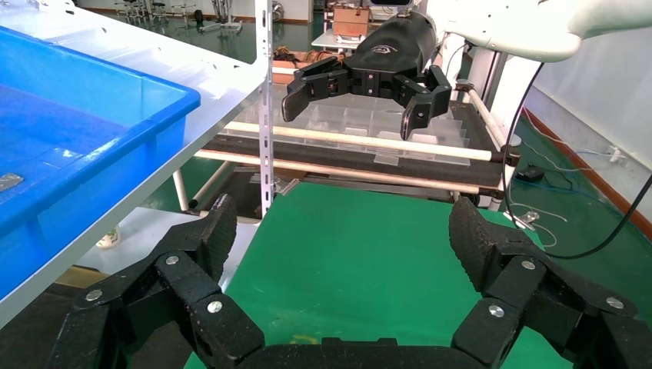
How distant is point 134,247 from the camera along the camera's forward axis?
30.88 inches

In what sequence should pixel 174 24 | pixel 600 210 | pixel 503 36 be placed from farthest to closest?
pixel 174 24, pixel 600 210, pixel 503 36

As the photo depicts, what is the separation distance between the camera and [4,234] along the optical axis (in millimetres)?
191

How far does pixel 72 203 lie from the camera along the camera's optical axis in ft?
0.80

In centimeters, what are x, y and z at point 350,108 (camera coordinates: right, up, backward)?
(8.9, 29.5, -122.7)

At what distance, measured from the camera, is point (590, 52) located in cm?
264.4

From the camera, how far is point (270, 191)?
30.96 inches

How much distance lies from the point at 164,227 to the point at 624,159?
278.4 cm

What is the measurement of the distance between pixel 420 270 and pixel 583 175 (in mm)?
2681

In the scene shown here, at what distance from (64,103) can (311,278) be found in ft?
1.42

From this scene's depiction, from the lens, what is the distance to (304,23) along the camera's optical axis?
5055mm

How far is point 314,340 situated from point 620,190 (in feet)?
8.66

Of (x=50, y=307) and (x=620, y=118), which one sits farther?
(x=620, y=118)

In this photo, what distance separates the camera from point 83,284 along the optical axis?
63.9cm

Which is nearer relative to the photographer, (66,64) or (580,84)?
(66,64)

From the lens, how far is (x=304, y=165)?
1039 mm

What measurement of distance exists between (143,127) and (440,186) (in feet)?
2.83

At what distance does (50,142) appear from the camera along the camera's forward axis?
1.120ft

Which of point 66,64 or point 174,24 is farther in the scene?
point 174,24

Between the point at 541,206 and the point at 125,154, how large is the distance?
8.319 ft

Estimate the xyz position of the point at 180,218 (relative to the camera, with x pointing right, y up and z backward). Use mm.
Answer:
(-391, -81, -892)

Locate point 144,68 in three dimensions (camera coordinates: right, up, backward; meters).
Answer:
(-0.283, 0.186, -0.514)

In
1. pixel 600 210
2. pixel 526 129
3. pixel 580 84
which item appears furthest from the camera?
pixel 526 129
